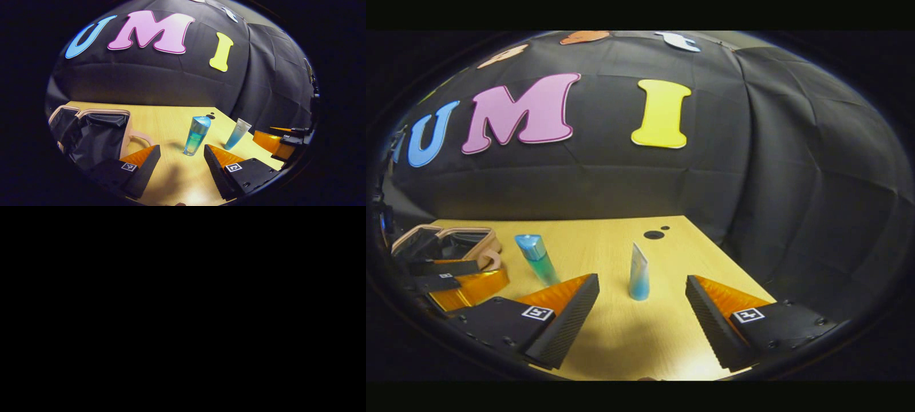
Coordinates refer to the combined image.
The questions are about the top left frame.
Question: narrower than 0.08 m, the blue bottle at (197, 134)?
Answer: Yep.

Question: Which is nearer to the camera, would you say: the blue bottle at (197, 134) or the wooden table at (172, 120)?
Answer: Pretty sure it's the blue bottle.

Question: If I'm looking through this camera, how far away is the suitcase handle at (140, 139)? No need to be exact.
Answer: Its depth is about 0.25 m.

